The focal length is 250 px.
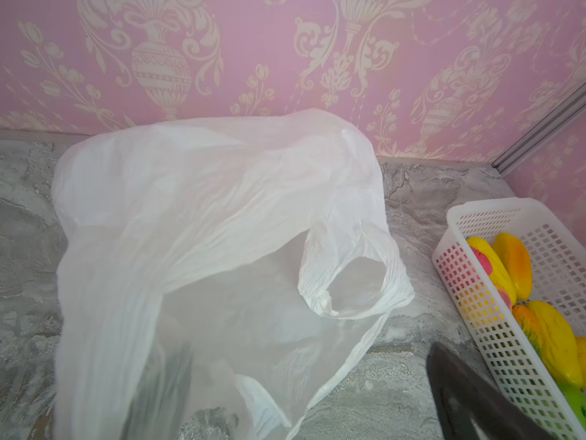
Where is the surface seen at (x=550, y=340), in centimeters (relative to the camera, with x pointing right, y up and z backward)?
(39.9, -17.5, -36.1)

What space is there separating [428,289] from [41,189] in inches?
24.41

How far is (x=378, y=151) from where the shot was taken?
0.595 metres

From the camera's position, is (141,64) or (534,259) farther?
(534,259)

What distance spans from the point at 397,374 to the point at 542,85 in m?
0.650

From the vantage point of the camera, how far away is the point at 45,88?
39.1cm

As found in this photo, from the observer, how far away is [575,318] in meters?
0.407

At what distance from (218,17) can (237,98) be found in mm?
114

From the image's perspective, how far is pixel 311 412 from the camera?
299mm

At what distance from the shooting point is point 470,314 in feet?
1.240

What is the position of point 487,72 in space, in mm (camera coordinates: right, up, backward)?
(387, 274, -462)

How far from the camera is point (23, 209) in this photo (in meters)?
0.356

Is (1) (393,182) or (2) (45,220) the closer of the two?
(2) (45,220)

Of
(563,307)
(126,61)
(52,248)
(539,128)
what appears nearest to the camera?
(52,248)

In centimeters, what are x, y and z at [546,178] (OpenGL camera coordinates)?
(67.5, 10.3, -61.4)

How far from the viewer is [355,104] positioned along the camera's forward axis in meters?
0.481

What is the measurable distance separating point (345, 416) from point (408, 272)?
0.237m

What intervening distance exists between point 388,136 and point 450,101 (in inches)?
5.50

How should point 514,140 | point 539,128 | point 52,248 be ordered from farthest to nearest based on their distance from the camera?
point 514,140 → point 539,128 → point 52,248

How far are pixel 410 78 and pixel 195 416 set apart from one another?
1.911 feet

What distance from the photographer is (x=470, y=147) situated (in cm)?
63.8

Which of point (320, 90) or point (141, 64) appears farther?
point (320, 90)

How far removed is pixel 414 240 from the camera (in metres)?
0.473
